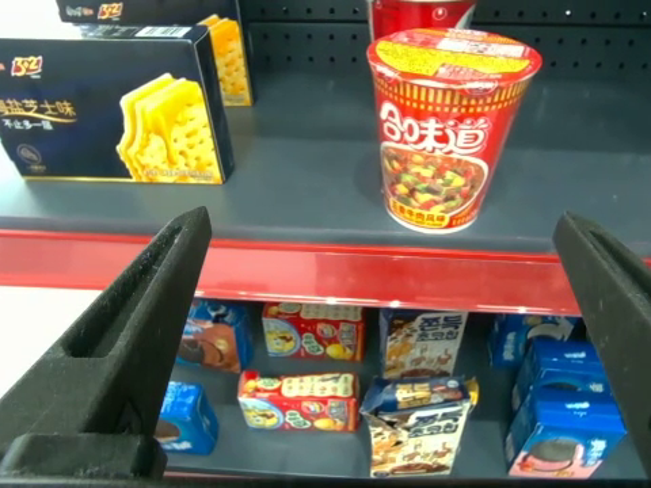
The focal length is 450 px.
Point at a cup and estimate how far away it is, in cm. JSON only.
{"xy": [453, 128], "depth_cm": 23.4}
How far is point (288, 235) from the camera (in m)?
0.286
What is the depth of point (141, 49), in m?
0.268
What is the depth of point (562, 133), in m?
0.392
